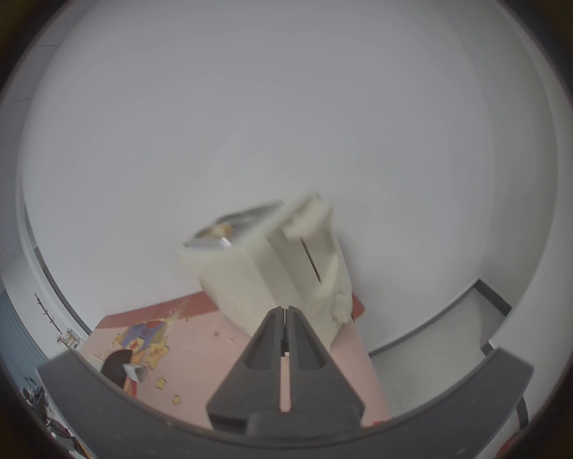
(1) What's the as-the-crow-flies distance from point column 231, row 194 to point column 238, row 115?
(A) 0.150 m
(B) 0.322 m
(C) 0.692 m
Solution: (A)
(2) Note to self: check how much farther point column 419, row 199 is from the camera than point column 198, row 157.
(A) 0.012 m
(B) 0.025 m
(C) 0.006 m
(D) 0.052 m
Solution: (D)
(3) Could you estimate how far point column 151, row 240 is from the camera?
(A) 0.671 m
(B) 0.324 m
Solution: (B)
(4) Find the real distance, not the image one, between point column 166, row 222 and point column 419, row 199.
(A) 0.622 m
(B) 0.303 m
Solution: (A)
